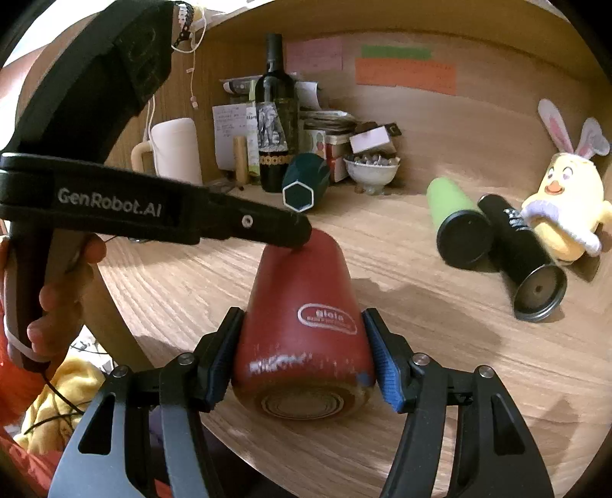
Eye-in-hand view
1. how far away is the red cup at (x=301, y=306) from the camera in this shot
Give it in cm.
8.8
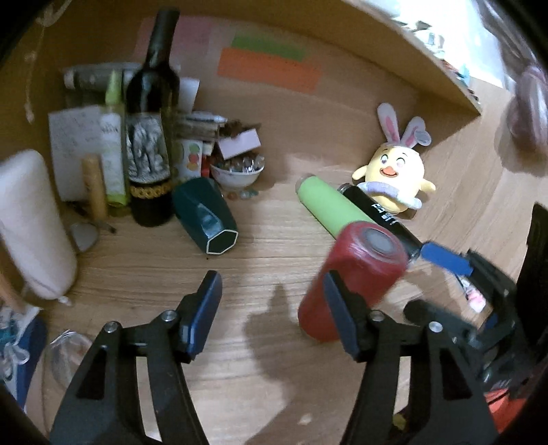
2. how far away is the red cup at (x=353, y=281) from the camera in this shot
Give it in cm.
13.0
